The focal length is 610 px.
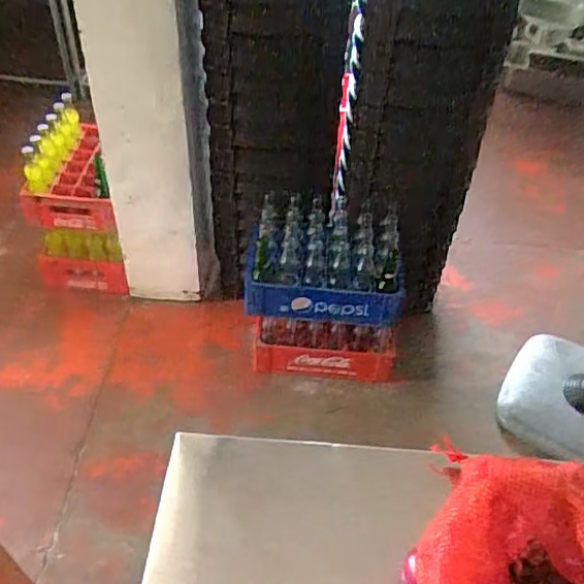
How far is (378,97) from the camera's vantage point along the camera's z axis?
1.491 metres

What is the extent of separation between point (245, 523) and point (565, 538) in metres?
0.293

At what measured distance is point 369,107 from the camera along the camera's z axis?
4.925 ft

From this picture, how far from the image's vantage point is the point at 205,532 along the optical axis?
584mm

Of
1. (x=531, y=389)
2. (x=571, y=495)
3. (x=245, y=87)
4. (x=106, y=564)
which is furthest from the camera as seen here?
(x=531, y=389)

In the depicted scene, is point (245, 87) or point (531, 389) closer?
point (245, 87)

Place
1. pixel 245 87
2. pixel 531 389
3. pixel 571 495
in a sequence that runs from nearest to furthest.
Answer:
pixel 571 495
pixel 245 87
pixel 531 389

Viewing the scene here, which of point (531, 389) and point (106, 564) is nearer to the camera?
point (106, 564)

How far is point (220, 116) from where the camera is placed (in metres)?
1.645

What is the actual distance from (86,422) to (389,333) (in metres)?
0.856

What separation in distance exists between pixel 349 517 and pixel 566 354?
1.383 metres

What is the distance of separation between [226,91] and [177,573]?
1262 mm

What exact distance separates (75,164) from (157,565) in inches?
60.38

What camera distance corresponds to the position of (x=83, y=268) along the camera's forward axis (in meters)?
1.904

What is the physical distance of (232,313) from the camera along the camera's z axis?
1783mm

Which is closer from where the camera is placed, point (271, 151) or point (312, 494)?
point (312, 494)

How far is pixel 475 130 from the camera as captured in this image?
1.473 meters

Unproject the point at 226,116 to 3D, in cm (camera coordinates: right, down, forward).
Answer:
(-16.9, -45.3, 162.8)

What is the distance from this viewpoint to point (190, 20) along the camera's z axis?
4.581 ft

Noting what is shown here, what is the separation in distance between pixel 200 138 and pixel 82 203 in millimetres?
377

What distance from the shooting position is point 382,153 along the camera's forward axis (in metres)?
1.529

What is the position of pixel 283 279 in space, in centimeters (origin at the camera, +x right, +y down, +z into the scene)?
(-2.1, -3.0, 151.8)

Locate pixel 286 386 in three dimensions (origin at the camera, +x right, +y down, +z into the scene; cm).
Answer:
(-1.6, 26.8, 172.1)
